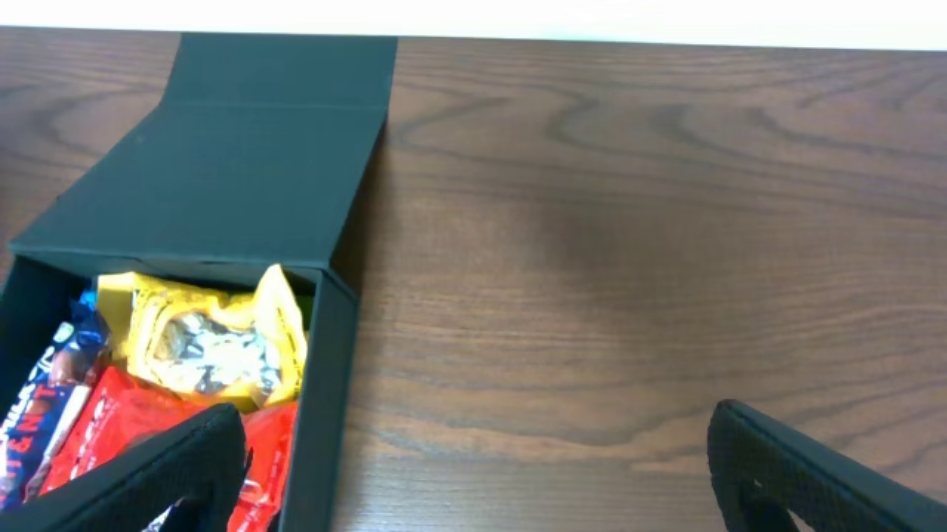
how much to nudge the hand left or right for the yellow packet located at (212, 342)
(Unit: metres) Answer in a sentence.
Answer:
Measured left/right from the fingertips, the yellow packet located at (212, 342) sits 0.160 m left.
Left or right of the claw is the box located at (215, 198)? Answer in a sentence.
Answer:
To line up with the box located at (215, 198), the gripper must shift left.
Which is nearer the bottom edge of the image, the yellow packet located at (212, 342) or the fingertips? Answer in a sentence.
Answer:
The fingertips are closer to the bottom edge than the yellow packet located at (212, 342).
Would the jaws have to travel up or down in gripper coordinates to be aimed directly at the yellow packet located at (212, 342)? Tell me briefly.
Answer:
Go down.
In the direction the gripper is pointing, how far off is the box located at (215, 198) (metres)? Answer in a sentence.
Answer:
The gripper's remaining advance to be level with the box located at (215, 198) is 0.237 m.
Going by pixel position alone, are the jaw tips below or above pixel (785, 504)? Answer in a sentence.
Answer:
In the picture, the jaw tips are above pixel (785, 504).
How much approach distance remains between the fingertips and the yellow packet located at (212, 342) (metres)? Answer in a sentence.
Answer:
Along the gripper's pointing direction, the yellow packet located at (212, 342) lies ahead of the fingertips by 0.175 m.
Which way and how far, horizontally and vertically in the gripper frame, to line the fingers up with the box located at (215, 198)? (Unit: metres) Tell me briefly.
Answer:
You'd move 0.172 m left and 0.022 m down.
